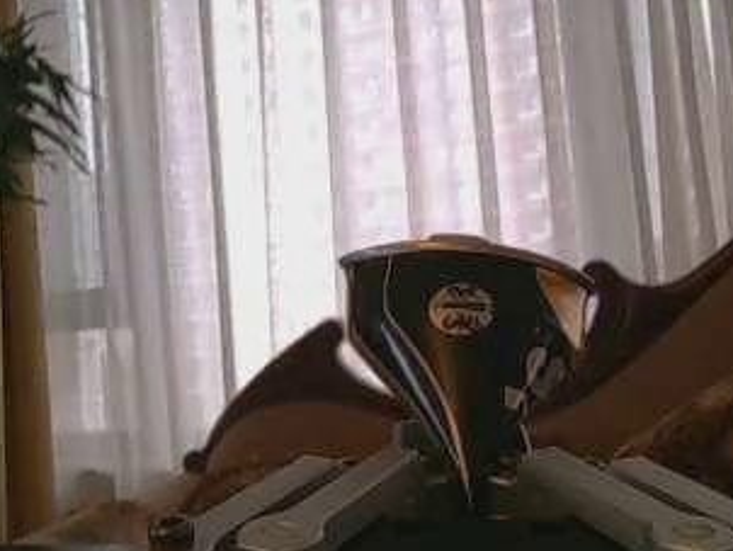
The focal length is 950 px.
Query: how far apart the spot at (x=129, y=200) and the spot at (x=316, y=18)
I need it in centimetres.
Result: 76.4
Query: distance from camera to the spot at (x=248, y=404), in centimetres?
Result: 198.6
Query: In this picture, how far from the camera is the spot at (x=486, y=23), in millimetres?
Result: 2427
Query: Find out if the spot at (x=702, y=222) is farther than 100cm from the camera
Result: Yep
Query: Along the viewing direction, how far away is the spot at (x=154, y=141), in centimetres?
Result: 275.9
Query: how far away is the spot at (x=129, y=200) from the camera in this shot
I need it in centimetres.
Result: 278.9
